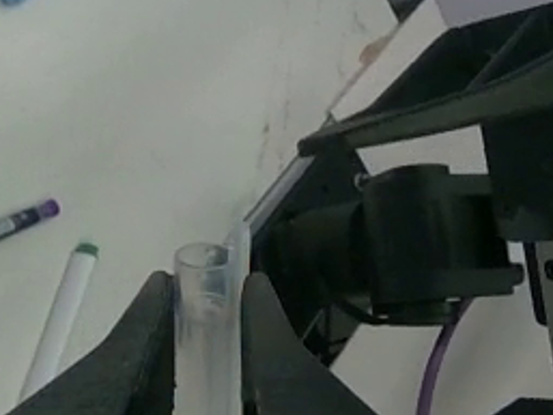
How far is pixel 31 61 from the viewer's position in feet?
1.420

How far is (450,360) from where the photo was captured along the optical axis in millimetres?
695

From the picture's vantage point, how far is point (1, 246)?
407 mm

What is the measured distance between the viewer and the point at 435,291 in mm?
440

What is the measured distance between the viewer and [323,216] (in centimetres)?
50.9

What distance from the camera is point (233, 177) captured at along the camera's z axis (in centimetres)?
53.2

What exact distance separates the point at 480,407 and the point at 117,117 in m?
0.425

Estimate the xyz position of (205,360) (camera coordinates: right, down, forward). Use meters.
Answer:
(-0.013, 0.028, 0.155)

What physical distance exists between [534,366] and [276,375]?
0.758 metres

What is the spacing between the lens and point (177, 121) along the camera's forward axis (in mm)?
505

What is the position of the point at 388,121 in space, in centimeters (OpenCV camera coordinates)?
(2.3, -1.8, 17.1)

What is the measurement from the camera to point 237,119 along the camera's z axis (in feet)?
1.787

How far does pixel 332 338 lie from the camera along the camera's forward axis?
563 millimetres

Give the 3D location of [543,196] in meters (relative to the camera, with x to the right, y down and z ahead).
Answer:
(0.070, -0.003, 0.221)

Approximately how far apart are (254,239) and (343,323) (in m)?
0.088
